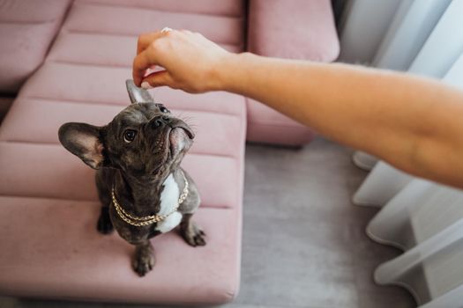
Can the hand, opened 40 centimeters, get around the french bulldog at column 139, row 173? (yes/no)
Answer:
Yes
